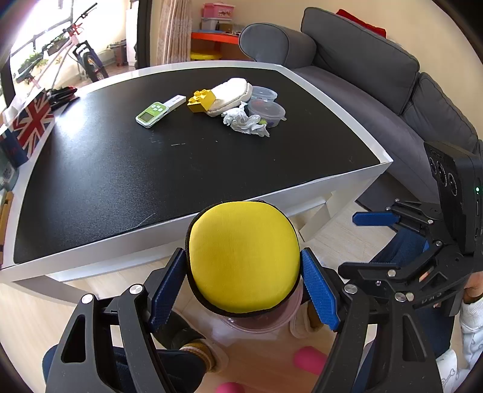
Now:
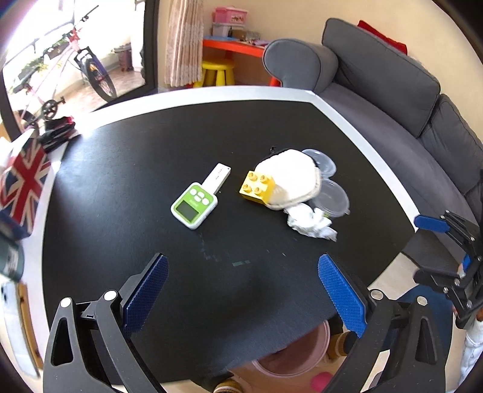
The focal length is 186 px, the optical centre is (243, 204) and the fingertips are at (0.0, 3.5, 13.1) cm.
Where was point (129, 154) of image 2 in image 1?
[114, 100]
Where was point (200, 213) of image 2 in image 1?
[155, 116]
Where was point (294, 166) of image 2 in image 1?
[231, 86]
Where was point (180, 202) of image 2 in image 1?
[143, 113]
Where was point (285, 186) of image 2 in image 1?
[222, 98]
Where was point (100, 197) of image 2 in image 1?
[88, 123]
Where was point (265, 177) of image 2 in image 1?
[205, 91]
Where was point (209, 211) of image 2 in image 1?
[162, 115]
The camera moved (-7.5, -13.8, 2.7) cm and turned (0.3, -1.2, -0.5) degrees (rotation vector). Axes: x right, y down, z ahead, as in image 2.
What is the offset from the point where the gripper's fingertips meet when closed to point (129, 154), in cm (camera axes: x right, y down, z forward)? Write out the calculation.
In image 1: (114, 100)
Lens distortion: too large to triangulate
Depth: about 25.0 cm
Right of the camera: about -18.5 cm
Down from the camera: about -8.0 cm
Offset = (right, down, depth) - fingertips = (-18.5, -8.0, 25.0) - (0.0, 3.5, 13.1) = (-18.5, -11.5, 11.9) cm
Between the fingers? no
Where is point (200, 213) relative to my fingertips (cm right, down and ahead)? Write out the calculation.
In image 1: (155, 116)
Lens distortion: too large to triangulate
Depth: about 20.3 cm
Right of the camera = (x - centre x) * depth / focal length = (200 - 243) * 20.3 / 186 = -4.7 cm
Down from the camera = (y - centre y) * depth / focal length = (213 - 204) * 20.3 / 186 = 1.0 cm
Offset = (right, down, depth) - fingertips = (-4.7, 1.0, 20.3) - (0.0, 3.5, 13.1) = (-4.7, -2.5, 7.2) cm
Between the fingers? no
